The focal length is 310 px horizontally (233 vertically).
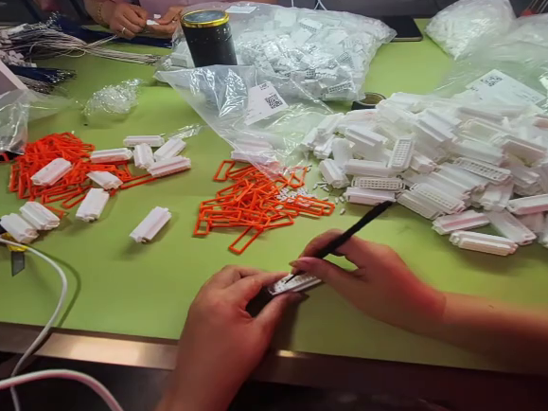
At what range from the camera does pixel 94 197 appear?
380mm

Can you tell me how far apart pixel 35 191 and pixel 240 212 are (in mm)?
291

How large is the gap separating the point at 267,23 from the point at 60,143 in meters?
0.456

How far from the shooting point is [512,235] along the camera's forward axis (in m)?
0.327

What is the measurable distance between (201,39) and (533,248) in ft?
1.693

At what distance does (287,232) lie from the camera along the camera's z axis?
35.6cm

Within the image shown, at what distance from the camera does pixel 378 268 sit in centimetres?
24.2

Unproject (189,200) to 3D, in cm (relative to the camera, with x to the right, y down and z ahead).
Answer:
(-10.9, -0.8, 39.3)

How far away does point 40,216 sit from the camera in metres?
0.362

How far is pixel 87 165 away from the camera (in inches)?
17.09

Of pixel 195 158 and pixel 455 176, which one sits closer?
pixel 455 176

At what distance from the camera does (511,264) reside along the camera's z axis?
321 mm

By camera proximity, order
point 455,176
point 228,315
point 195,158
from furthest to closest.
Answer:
1. point 195,158
2. point 455,176
3. point 228,315

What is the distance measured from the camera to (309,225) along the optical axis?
35.9 centimetres

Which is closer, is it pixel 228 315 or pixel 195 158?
pixel 228 315

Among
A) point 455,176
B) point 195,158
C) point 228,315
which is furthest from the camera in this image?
point 195,158

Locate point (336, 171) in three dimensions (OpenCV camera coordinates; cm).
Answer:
(7.7, -5.6, 38.3)

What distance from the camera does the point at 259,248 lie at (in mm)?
344

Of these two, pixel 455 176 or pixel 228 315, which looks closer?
pixel 228 315

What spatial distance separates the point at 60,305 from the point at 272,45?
1.780 feet

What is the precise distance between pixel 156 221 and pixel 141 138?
198 millimetres

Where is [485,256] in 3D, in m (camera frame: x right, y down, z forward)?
(0.220, 0.070, 0.329)

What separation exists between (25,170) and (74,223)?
0.487 feet
